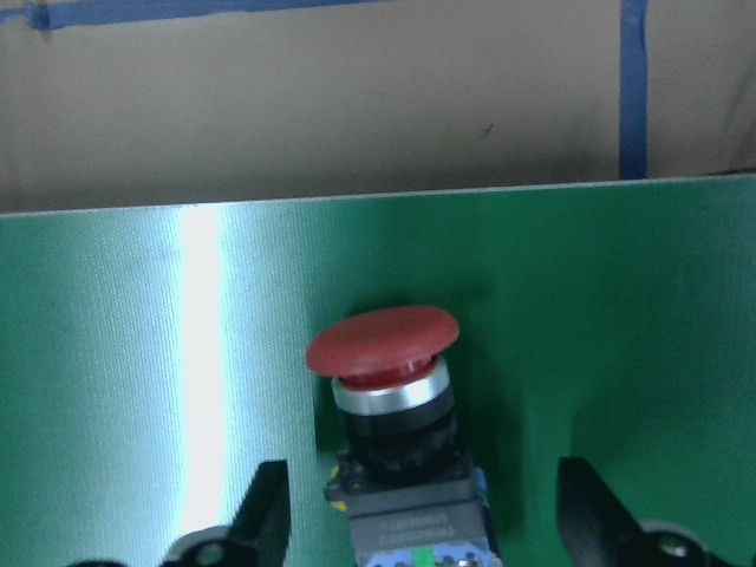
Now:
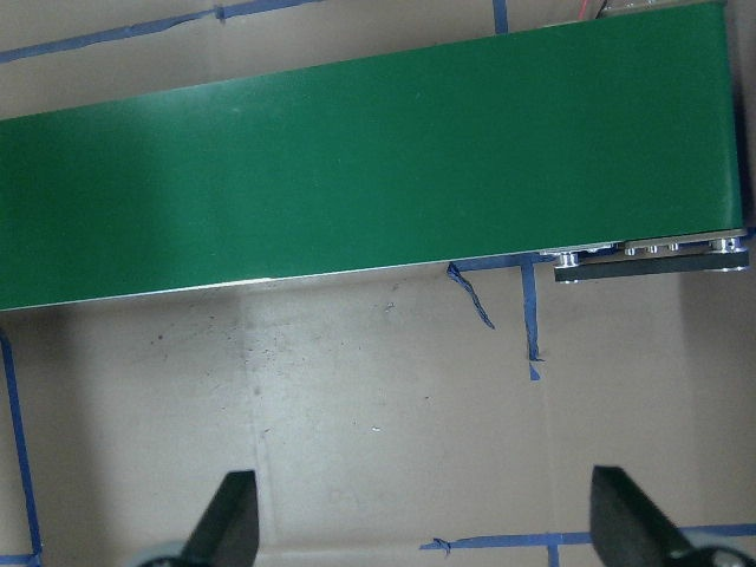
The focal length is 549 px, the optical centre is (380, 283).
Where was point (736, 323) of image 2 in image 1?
out of view
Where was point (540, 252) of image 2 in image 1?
out of view
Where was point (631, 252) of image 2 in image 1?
out of view
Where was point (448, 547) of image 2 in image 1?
out of view
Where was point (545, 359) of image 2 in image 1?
out of view
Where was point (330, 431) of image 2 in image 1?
out of view
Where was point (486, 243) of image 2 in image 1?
out of view
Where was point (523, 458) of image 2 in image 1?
out of view
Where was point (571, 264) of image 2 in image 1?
out of view
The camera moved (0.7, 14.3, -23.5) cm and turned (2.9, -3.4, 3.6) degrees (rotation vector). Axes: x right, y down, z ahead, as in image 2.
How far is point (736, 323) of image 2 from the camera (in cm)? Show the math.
Same point in image 1: out of view, so can't triangulate
Depth by eye ≈ 43.5 cm
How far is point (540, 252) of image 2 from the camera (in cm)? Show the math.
Same point in image 1: out of view, so can't triangulate
Depth by eye ≈ 38.5 cm
